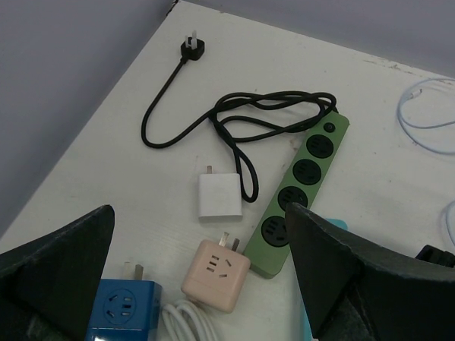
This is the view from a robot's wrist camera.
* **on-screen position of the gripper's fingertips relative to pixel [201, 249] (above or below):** Above.
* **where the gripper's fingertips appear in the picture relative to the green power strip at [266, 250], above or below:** Above.
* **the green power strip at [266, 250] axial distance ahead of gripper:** 6.7 centimetres.
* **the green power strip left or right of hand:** Right.
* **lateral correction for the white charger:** Right.
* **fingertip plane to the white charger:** 13.8 centimetres.
